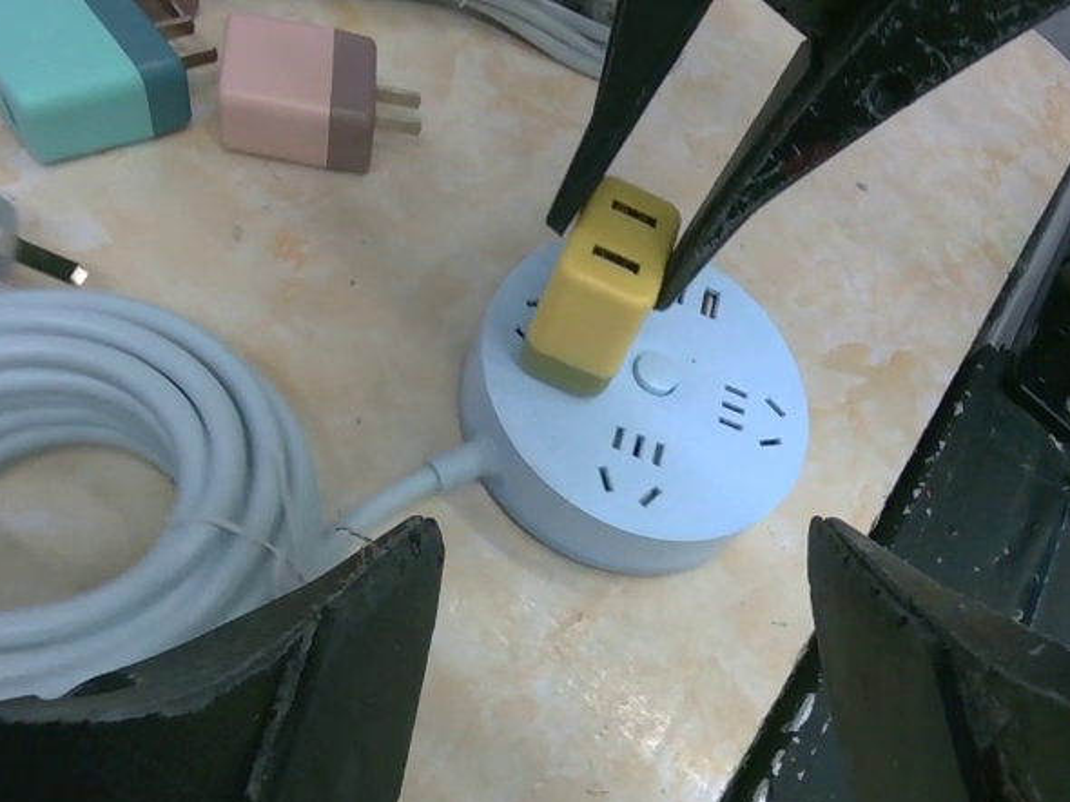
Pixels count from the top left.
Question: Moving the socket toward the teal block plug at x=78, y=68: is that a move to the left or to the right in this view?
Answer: Left

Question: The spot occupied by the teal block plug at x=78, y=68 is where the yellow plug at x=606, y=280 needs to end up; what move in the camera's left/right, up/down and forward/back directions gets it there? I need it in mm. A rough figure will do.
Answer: Left 146 millimeters; up 64 millimeters; forward 25 millimeters

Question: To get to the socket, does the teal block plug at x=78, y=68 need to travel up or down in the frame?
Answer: Down

